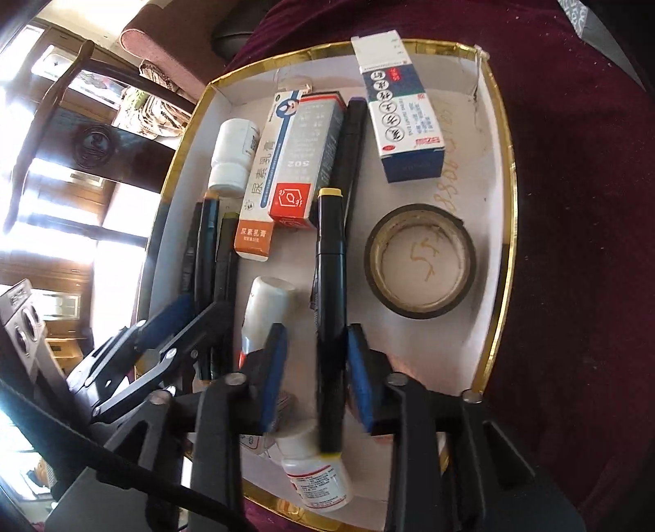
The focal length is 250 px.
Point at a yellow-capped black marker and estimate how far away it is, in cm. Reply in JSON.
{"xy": [330, 287], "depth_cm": 11.5}
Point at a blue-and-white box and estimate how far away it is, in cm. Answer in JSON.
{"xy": [399, 111], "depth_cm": 10.5}
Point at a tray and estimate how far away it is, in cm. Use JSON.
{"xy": [498, 164], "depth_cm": 9.7}
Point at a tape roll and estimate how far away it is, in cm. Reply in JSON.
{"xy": [422, 262], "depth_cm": 12.5}
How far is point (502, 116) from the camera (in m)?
0.085
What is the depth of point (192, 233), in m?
0.171
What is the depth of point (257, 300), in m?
0.131
